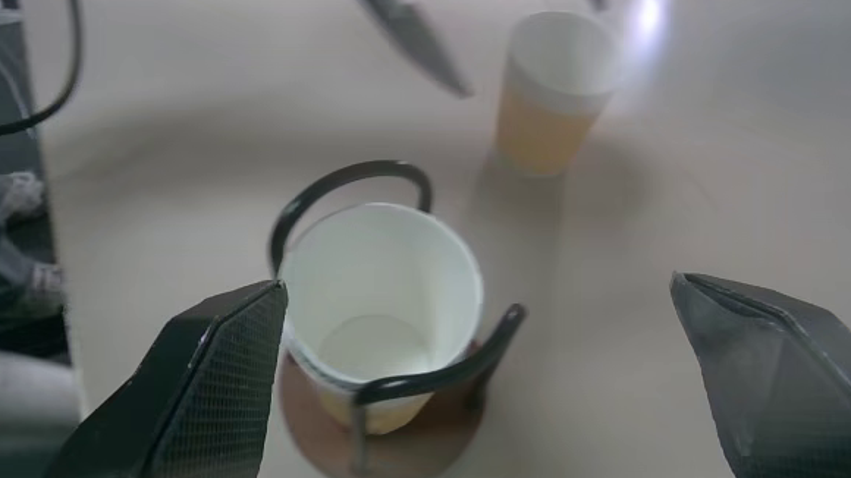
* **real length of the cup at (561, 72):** 3.9 inches.
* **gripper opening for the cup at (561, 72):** 2.3 inches.
